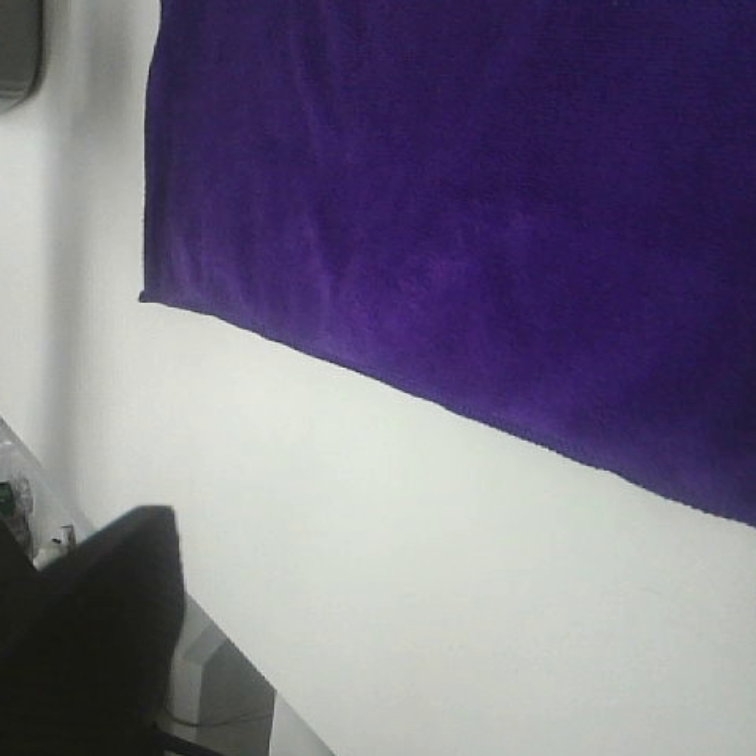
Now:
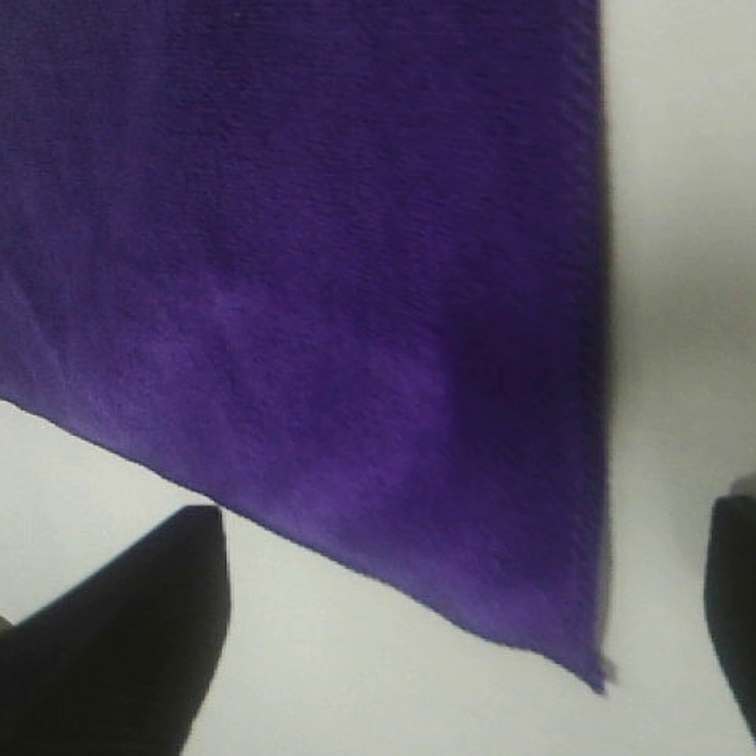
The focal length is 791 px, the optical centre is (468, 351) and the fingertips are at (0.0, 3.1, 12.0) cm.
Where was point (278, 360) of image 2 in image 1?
[553, 273]
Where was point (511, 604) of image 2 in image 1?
[732, 468]
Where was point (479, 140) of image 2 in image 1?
out of view
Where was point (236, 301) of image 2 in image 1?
[531, 224]
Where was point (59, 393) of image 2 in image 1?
[315, 317]
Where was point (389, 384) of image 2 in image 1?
[661, 285]
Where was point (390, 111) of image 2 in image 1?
[729, 69]
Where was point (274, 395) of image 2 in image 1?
[539, 303]
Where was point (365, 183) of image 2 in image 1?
[687, 124]
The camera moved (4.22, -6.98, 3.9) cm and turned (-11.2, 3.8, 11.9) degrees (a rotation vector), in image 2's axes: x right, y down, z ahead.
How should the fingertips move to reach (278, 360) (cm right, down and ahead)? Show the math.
Same point in image 1: (553, 273)
Lens distortion: small
Corrected for the turn = (553, 273) rotated by (11.2, -3.8, -11.9) degrees = (468, 102)
Disparity in y = 102 - 360 = -258 px
Pixels from centre = 102 - 351 = -249 px
Depth = (focal length * move down - pixels from centre * move ahead) / disparity = (791 * (-6.98) - (-249) * 3.9) / (-258) = (-5521.18 - (-971.1)) / (-258) = -4550.08 / (-258) = 17.6 cm
Right of the camera = (x - centre x) * depth / focal length = (278 - 468) * 17.6 / 791 = -4.2 cm
Down from the camera = (y - centre y) * depth / focal length = (360 - 351) * 17.6 / 791 = 0.2 cm
From the fingertips = (right, down, depth) - fingertips = (-4.2, 0.2, 17.6) - (0.0, 3.1, 12.0) = (-4.2, -2.9, 5.6) cm
Would the fingertips close on that exact spot? no
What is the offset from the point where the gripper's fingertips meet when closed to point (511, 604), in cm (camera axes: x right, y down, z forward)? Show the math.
Same point in image 1: (732, 468)
Lens distortion: small
Corrected for the turn = (732, 468) rotated by (11.2, -3.8, -11.9) degrees = (676, 263)
Disparity in y = 263 - 604 = -341 px
Pixels from centre = 263 - 351 = -88 px
Depth = (focal length * move down - pixels from centre * move ahead) / disparity = (791 * (-6.98) - (-88) * 3.9) / (-341) = (-5521.18 - (-343.2)) / (-341) = -5177.98 / (-341) = 15.2 cm
Right of the camera = (x - centre x) * depth / focal length = (511 - 468) * 15.2 / 791 = 0.8 cm
Down from the camera = (y - centre y) * depth / focal length = (604 - 351) * 15.2 / 791 = 4.9 cm
From the fingertips = (right, down, depth) - fingertips = (0.8, 4.9, 15.2) - (0.0, 3.1, 12.0) = (0.8, 1.8, 3.2) cm
Would the fingertips close on that exact spot? no
